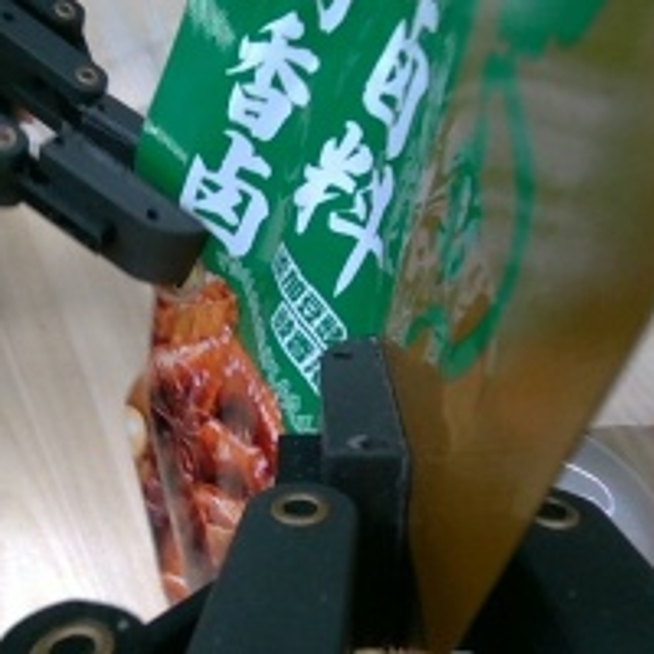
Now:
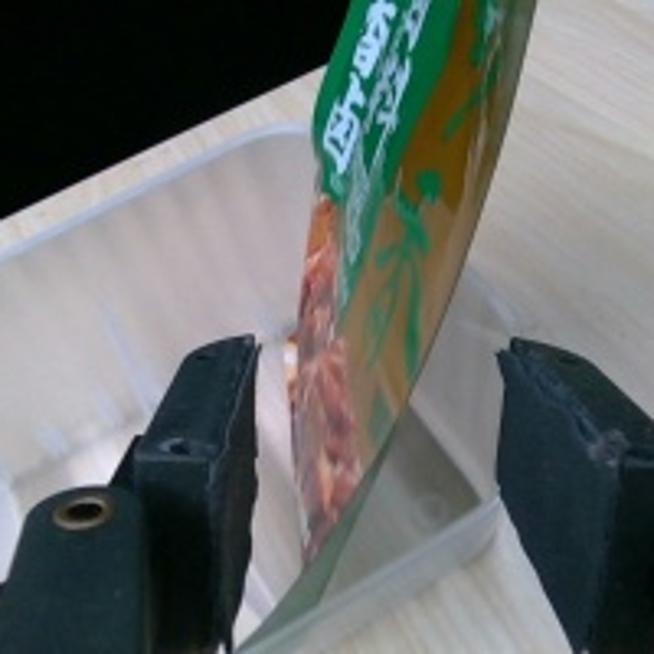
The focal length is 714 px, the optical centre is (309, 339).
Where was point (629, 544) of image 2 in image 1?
on the gripper
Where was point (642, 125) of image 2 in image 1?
out of view
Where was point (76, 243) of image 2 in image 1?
out of view
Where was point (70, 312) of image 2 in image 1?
out of view
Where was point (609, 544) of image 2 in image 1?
on the gripper
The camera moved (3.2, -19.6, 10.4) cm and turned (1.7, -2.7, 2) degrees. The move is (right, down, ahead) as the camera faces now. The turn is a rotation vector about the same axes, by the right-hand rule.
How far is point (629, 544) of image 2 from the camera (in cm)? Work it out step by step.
In image 1: it moves with the camera, so can't triangulate
Estimated depth ~ 7.3 cm
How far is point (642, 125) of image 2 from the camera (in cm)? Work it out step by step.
In image 1: out of view, so can't triangulate
Estimated depth ~ 34.8 cm
